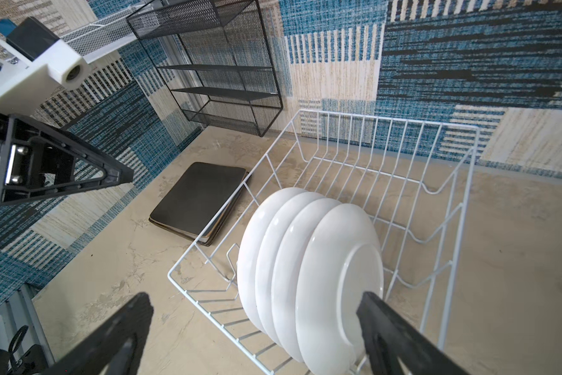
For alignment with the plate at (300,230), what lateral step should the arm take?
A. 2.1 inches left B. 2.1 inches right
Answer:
B.
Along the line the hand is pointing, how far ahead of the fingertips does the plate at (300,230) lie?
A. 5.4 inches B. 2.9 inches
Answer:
A.
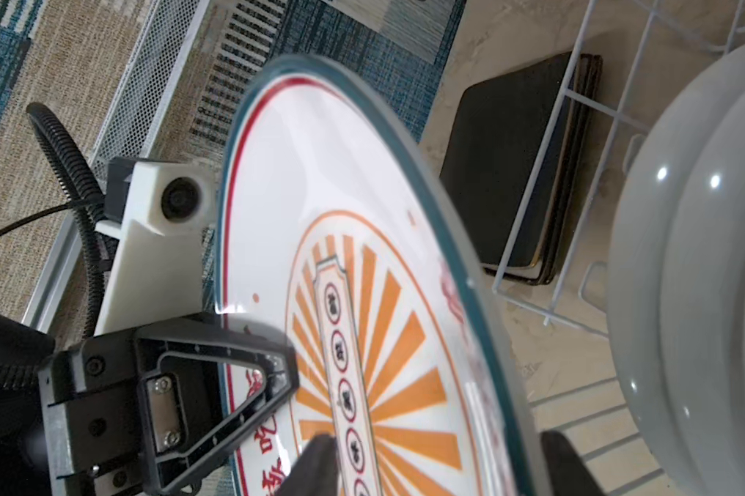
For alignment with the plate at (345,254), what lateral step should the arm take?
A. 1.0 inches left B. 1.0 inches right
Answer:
A.
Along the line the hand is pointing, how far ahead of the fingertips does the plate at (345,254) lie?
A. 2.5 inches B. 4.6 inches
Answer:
A.
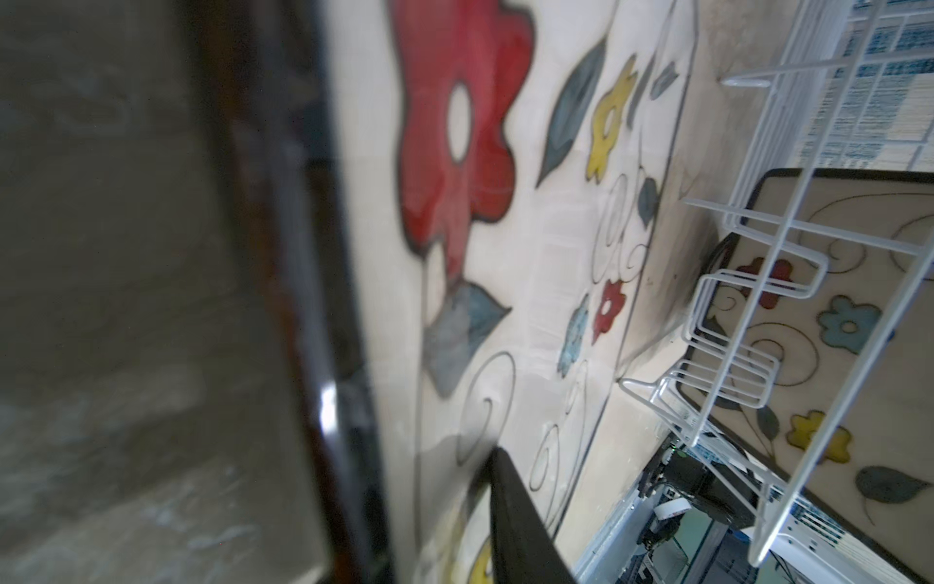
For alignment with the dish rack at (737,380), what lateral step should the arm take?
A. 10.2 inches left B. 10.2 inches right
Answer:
B.
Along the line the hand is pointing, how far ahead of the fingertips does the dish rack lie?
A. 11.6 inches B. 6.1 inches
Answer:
B.
